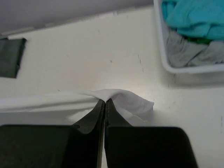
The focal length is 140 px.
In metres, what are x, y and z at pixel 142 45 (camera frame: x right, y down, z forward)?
(0.115, -0.154, 0.515)

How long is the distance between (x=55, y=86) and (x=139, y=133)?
0.595m

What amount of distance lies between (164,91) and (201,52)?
6.10 inches

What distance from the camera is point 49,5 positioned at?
589mm

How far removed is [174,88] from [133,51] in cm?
20.1

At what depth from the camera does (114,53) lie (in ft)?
1.769

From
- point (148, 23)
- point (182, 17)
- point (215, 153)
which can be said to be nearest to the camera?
point (215, 153)

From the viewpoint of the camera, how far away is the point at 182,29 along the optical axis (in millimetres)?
438

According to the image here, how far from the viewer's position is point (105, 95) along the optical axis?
14.5cm

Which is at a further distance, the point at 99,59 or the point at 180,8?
the point at 99,59

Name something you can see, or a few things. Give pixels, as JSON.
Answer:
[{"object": "cloth", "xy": [129, 101]}]

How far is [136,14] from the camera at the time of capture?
55.7 centimetres

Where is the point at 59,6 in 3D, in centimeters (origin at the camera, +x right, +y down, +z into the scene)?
(-23.0, -34.8, 59.5)

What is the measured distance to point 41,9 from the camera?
0.613 m

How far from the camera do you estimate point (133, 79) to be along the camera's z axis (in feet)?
1.610

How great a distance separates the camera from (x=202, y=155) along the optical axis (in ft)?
1.242

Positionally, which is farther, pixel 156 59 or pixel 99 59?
pixel 99 59

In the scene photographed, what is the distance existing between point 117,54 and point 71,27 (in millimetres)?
279
